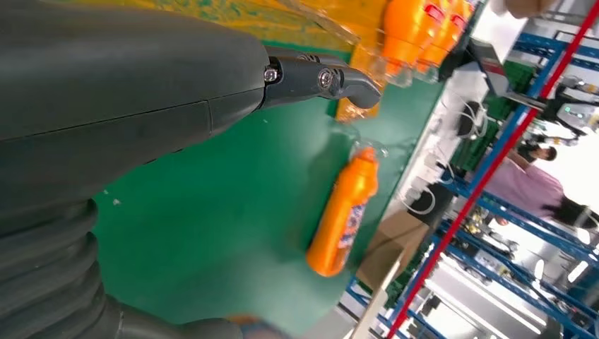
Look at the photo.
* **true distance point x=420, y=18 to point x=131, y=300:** 493mm
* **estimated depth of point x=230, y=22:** 276mm
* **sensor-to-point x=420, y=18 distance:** 382mm
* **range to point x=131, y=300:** 352mm
